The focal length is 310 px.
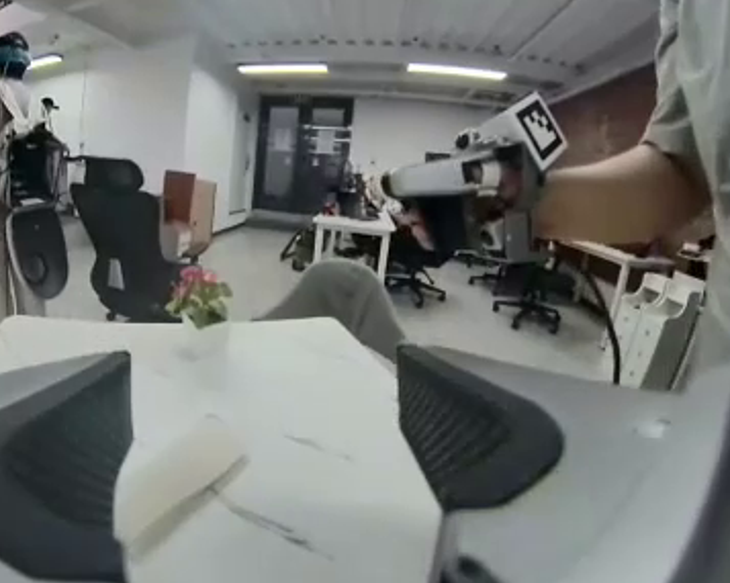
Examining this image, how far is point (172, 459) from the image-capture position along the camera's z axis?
0.983ft

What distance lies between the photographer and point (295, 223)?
5731 millimetres

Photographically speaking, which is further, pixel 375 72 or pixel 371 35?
pixel 375 72

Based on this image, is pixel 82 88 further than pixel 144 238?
Yes

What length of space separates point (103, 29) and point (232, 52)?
186.4 cm

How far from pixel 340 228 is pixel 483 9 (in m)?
2.669

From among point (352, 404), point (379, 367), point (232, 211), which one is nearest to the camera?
point (352, 404)

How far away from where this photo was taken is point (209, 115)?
3.300m

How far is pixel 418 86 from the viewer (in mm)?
4576

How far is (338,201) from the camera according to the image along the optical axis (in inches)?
102.01

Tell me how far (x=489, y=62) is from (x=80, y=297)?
5280 millimetres

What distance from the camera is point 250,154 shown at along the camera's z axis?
504.9cm

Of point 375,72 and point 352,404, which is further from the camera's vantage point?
point 375,72

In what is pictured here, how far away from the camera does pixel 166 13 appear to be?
1.974 metres

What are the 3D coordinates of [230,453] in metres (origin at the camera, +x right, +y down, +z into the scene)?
(-0.144, 0.200, 0.337)

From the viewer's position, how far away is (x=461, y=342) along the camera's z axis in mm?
2503

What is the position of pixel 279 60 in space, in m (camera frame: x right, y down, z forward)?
(-1.009, -3.134, 3.279)

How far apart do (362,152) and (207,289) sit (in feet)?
17.703

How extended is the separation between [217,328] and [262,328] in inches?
6.00

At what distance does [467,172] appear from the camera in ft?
0.904

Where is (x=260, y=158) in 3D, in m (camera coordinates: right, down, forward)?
(-1.914, -2.510, 5.202)

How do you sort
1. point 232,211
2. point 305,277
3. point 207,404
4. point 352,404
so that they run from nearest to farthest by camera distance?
1. point 207,404
2. point 352,404
3. point 305,277
4. point 232,211

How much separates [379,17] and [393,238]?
7.993 feet
